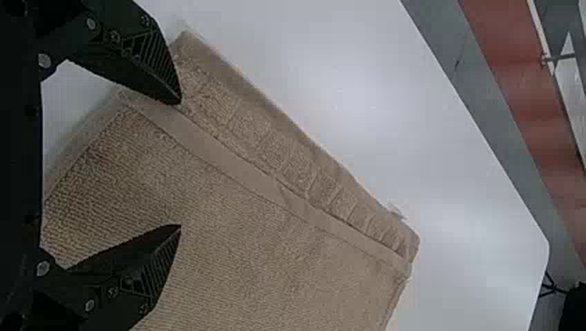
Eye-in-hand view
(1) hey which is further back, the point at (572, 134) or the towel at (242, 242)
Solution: point at (572, 134)
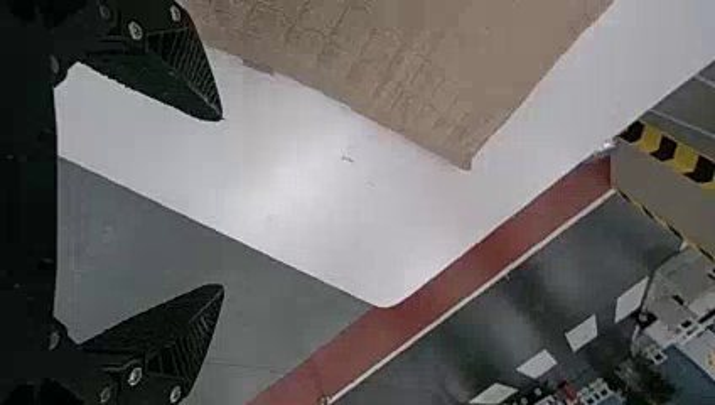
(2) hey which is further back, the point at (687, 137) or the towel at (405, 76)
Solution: point at (687, 137)
